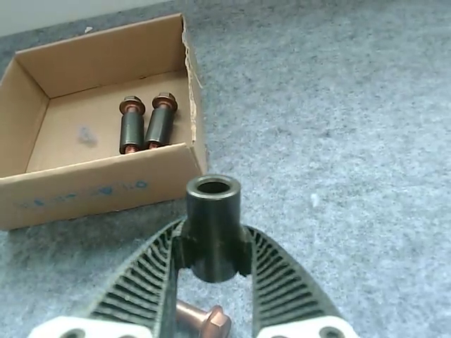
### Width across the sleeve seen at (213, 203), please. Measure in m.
0.020m

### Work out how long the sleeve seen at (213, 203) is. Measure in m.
0.037m

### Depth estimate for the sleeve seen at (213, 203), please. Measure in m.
0.098m

